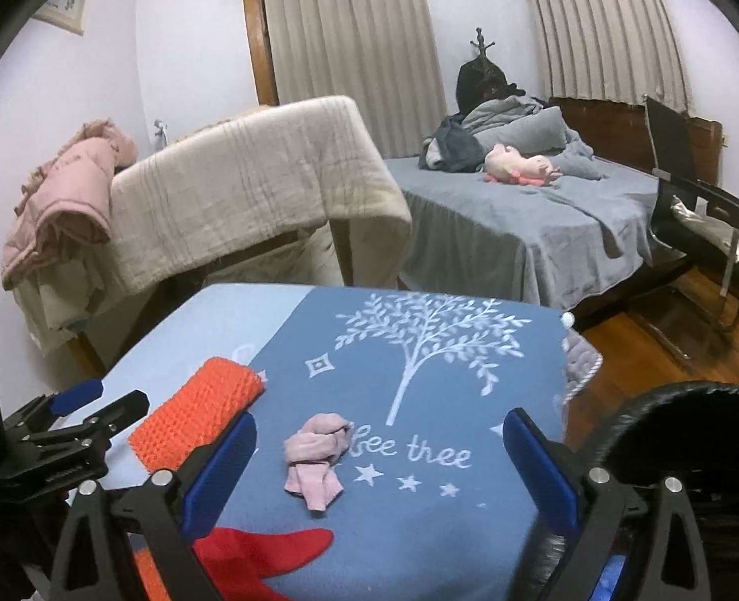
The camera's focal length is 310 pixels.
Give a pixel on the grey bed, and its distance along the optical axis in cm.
x=519, y=223, 69.8 centimeters
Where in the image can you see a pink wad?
x=317, y=456
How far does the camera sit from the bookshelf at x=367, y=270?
I can't see the bookshelf here.
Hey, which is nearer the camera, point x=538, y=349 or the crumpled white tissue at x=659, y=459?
The camera can't see the crumpled white tissue from here.
